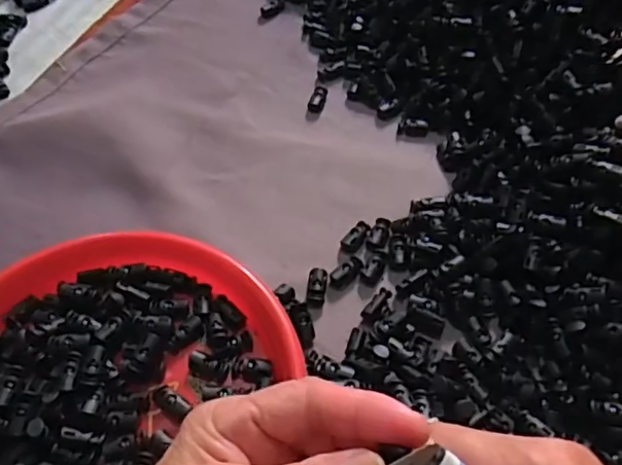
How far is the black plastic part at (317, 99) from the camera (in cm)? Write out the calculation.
Opposite edges: (322, 86), (312, 113)
Real size ≈ 2.8 cm
Size in pixels = √((322 − 312)² + (113 − 86)²) = 29 px
Focal length ≈ 590 px
Depth = focal length × real size ÷ size in pixels = 590 × 2.8 ÷ 29 = 57.0 cm
